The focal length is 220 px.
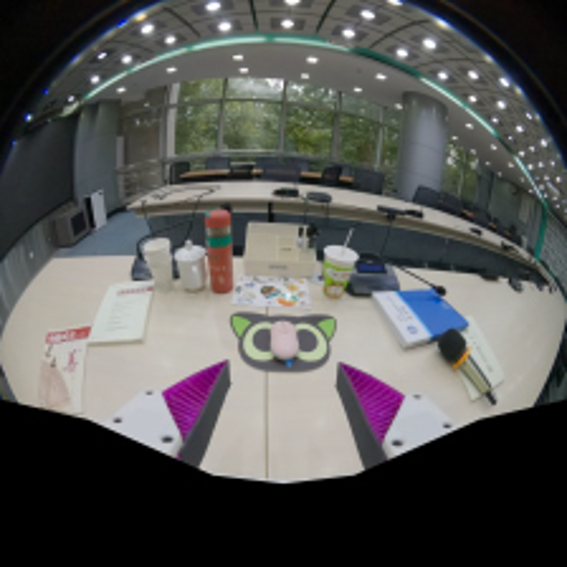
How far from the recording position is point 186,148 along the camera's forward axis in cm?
408.1

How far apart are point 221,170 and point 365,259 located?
137.87 inches

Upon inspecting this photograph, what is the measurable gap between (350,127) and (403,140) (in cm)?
167.7

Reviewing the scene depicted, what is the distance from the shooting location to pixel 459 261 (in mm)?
2278

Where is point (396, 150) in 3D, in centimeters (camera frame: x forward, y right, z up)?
(447.3, 294.4, 346.6)

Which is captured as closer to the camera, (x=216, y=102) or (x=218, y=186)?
(x=218, y=186)

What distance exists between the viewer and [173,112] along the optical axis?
343.3 cm

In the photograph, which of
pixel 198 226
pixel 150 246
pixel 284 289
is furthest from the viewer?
pixel 198 226

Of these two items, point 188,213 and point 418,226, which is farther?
point 418,226

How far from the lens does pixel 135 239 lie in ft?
8.598

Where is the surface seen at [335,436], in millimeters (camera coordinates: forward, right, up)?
(296, 86, -257)

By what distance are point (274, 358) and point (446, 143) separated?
4.702 metres

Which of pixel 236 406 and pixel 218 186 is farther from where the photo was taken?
pixel 218 186

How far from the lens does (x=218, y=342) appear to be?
1.485 ft

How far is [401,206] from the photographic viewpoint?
1976 millimetres

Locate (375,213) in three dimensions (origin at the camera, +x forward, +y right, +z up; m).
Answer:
(1.682, 0.770, 0.576)

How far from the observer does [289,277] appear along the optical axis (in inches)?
27.15

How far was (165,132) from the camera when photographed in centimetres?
362.7

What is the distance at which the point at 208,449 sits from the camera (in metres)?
0.257

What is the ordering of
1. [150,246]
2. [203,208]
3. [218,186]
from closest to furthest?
1. [150,246]
2. [203,208]
3. [218,186]

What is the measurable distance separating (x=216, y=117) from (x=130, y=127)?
2.245 m

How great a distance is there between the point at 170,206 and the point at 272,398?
1732mm

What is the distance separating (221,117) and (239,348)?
5.277m
